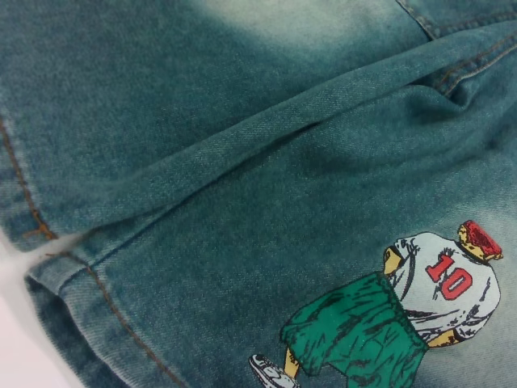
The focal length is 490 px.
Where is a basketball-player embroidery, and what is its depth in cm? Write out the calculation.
Pixel: (372, 329)
Edge pixels: (355, 280), (417, 367)
Span in the image = sqrt((417 - 355)**2 + (367 - 280)**2) = 107 px
True span ~ 5.0 cm
Depth = focal length * true span / span in the image = 490 * 5.0 / 107 = 22.9 cm
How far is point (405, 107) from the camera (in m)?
0.276
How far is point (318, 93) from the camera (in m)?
0.249
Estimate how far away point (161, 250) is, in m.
0.216
